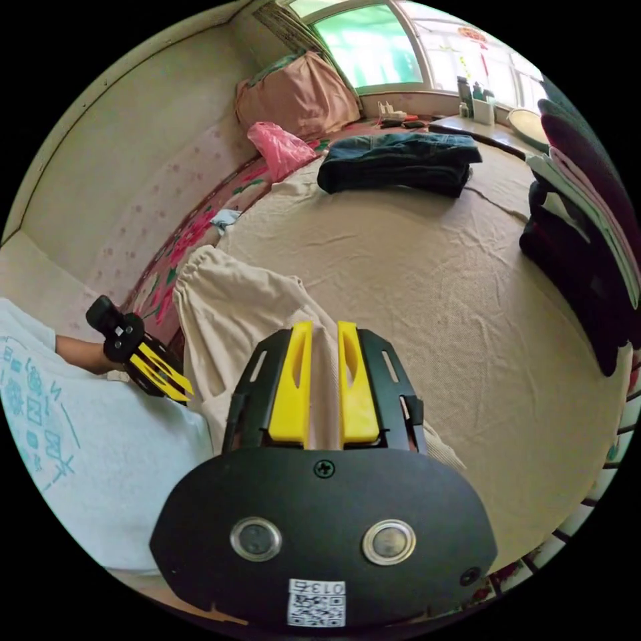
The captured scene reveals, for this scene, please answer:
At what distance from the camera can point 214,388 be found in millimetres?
398

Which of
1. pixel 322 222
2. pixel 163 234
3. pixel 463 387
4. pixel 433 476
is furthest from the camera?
pixel 163 234

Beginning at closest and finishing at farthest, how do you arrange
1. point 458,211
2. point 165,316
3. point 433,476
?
point 433,476
point 458,211
point 165,316

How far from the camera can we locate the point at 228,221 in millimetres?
836

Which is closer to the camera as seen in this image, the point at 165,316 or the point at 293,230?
the point at 293,230

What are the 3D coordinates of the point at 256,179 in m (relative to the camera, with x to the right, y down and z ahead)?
(-0.570, -1.326, 1.312)

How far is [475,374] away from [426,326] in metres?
0.121

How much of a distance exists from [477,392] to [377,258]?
32.6cm

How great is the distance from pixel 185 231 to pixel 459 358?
8.240ft

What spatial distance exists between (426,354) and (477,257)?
0.822 feet

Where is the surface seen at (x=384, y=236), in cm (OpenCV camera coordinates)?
(15.4, -21.7, 40.0)

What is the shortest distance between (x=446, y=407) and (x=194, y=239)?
1933mm

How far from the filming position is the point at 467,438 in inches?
8.17

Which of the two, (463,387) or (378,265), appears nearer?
(463,387)

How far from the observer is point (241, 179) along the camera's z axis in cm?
153.0

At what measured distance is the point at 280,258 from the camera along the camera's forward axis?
1.637 ft

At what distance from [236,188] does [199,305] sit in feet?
5.514

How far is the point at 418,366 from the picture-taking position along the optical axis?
0.920ft

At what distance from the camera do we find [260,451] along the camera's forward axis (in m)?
0.049

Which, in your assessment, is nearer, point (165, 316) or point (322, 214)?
point (322, 214)

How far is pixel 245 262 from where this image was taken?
56.3 cm

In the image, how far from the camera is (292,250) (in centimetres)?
49.5

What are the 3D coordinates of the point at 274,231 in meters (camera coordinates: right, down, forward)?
(-0.150, -0.321, 0.568)
